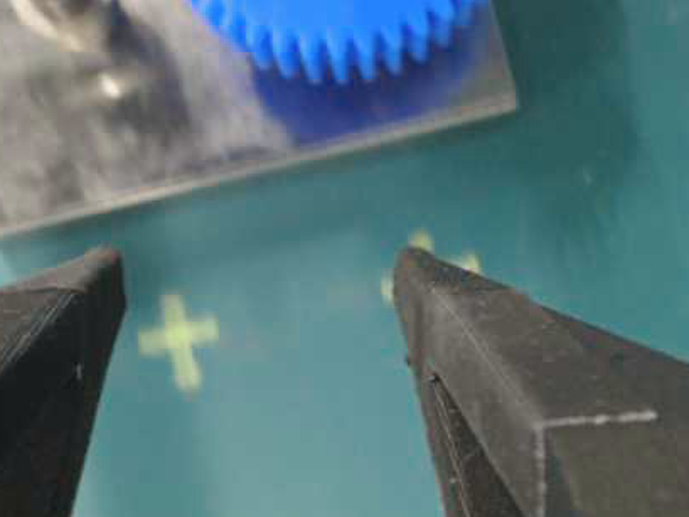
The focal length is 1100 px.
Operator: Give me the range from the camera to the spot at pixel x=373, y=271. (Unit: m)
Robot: Its depth is about 0.30 meters.
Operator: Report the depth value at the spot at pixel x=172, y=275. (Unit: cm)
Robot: It's about 31 centimeters away.
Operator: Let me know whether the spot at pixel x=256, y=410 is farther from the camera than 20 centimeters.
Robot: yes
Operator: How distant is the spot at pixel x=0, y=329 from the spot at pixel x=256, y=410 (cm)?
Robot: Around 19 centimeters, point to point.
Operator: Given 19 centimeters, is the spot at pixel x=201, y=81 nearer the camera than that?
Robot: no
